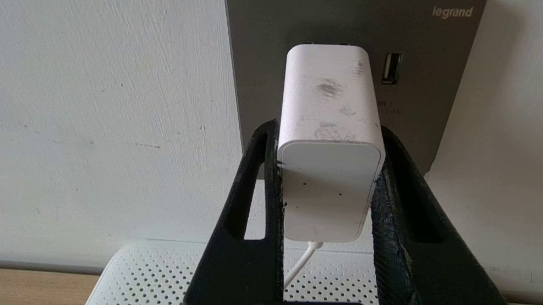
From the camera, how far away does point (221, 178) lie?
196mm

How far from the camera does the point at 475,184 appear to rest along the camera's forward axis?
17.3 centimetres

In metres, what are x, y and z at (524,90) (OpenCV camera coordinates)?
(0.103, -0.025, 0.138)

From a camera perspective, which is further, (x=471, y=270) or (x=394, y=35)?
(x=394, y=35)

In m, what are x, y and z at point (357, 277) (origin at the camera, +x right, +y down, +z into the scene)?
(0.053, 0.077, 0.216)

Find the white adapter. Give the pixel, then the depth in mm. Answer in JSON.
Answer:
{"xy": [327, 128], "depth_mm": 101}

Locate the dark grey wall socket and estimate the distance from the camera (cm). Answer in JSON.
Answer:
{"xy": [269, 29], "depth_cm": 12.9}

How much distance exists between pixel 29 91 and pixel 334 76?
0.495 feet

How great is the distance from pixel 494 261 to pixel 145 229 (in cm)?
22.2

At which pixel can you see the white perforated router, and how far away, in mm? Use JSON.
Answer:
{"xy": [148, 287], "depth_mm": 220}

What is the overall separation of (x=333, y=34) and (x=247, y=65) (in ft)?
0.113

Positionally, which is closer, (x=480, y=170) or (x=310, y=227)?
(x=310, y=227)

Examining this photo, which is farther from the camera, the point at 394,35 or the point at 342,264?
the point at 342,264

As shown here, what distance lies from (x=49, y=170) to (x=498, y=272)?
11.05 inches

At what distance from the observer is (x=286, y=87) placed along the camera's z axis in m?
0.116

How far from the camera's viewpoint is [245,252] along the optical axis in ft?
0.260

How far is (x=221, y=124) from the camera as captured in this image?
172 millimetres

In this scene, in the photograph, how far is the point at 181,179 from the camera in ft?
0.662

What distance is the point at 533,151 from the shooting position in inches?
6.14

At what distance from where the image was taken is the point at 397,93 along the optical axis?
138 mm
